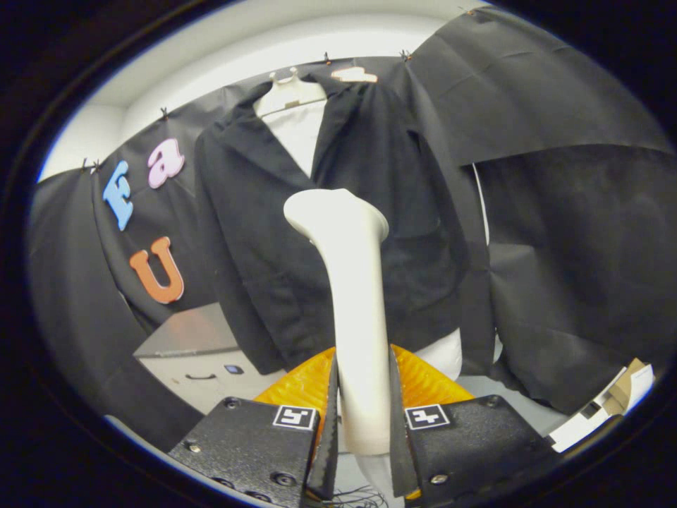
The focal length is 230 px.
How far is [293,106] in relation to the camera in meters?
0.327

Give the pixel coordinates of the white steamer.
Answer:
(350, 282)

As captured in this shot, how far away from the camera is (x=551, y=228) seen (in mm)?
502

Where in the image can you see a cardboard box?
(618, 399)

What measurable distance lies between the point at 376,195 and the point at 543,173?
603 millimetres

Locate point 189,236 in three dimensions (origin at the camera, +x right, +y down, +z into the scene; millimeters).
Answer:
(-601, -80, 759)

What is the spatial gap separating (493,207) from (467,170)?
21.3 cm

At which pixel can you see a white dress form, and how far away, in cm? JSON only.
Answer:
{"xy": [296, 127], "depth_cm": 32.8}

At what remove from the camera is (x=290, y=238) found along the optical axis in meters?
0.338

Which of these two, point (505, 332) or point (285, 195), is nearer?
point (285, 195)

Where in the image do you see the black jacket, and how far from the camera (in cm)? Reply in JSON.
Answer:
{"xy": [261, 248], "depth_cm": 33.4}

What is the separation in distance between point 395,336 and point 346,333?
0.282 meters

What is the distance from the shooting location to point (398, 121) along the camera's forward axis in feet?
1.099

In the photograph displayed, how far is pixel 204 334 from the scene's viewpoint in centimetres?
45.1

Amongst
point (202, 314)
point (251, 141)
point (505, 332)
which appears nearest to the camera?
point (251, 141)

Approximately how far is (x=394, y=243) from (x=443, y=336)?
0.226m

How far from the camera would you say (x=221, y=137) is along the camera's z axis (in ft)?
1.022

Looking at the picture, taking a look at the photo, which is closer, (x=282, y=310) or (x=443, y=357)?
(x=282, y=310)

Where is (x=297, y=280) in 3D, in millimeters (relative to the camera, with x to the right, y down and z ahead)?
(-62, 46, 342)

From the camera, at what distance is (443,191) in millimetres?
380

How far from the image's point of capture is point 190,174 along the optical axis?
2.287 ft
